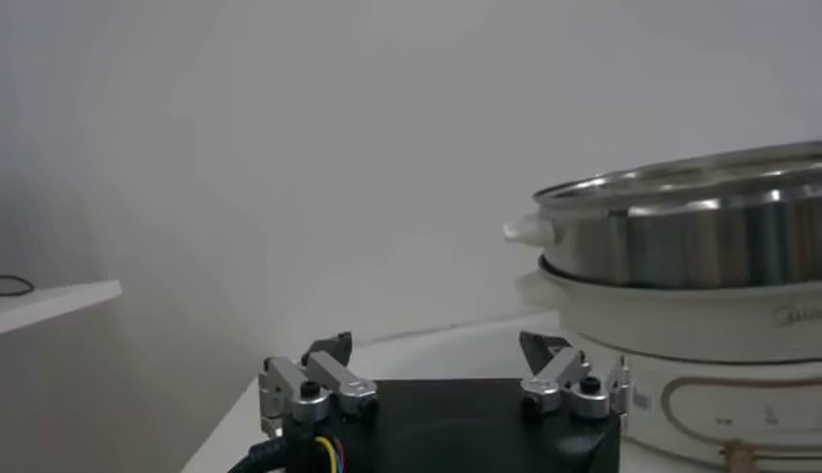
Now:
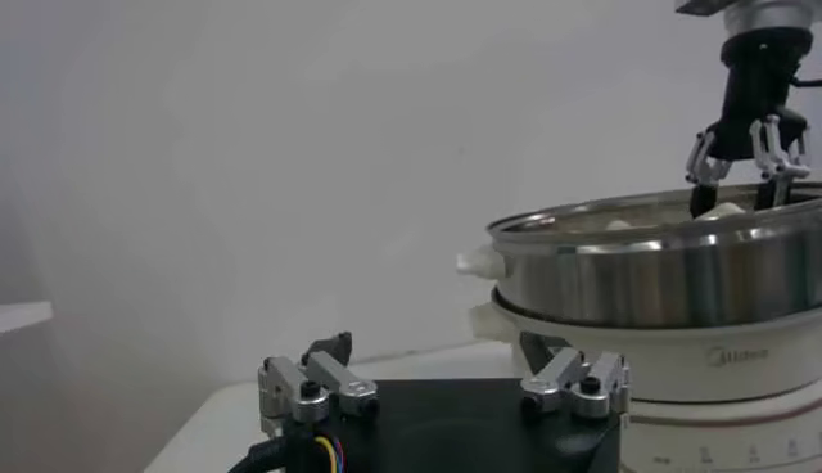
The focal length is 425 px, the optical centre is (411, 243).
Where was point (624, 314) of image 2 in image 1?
[680, 275]
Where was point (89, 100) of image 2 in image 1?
[141, 93]
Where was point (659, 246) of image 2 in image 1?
[717, 204]
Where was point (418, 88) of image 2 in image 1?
[454, 62]
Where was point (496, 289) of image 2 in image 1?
[543, 258]
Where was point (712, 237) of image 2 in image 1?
[776, 192]
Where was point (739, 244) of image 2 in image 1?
[806, 199]
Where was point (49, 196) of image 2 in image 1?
[110, 186]
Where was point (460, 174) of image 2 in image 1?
[499, 147]
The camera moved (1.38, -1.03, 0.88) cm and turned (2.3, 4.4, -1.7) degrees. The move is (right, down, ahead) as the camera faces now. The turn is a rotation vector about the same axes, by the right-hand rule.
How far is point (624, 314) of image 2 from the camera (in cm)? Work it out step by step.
In image 1: (680, 275)
Lens distortion: small
Without the rotation = (680, 275) rotated by (-2.3, -4.4, 1.7) degrees = (636, 298)
Parallax in y = 298 - 314 = -16 px
Pixels from centre = 298 - 243 = 55 px
Depth = (focal length * move down - pixels from centre * move ahead) / parallax = (425 * (-1.03) - 55 * 0.88) / (-16) = (-437.75 - 48.4) / (-16) = -486.15 / (-16) = 30.4 cm
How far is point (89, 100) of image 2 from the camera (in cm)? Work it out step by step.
In image 1: (141, 93)
Lens distortion: small
Without the rotation = (141, 93) rotated by (-2.3, -4.4, 1.7) degrees = (102, 96)
Parallax in x = 102 - 89 = 13 px
Pixels from centre = 102 - 411 = -309 px
Depth = (focal length * move right - pixels from centre * move ahead) / parallax = (425 * 1.38 - (-309) * 0.88) / 13 = (586.5 - (-271.92)) / 13 = 858.42 / 13 = 66.0 cm
